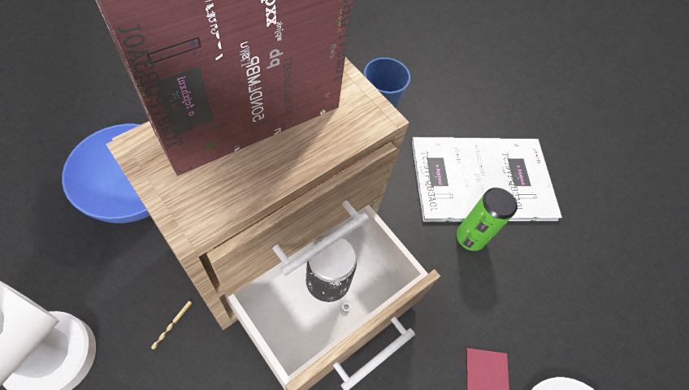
- What is the distance between the camera and the can seen at x=487, y=218?
- The distance between the camera and the can seen at x=487, y=218 comes out to 27.0 in.
- Am I right that the jar seen at x=331, y=271 is closer to the camera than the book seen at x=478, y=170, or not? True or false?
- True.
- If you stretched a string from the spot at x=210, y=34 straight to the can seen at x=487, y=218, how long would it be?
- distance from the spot at x=210, y=34 to the can seen at x=487, y=218 is roughly 19.1 in
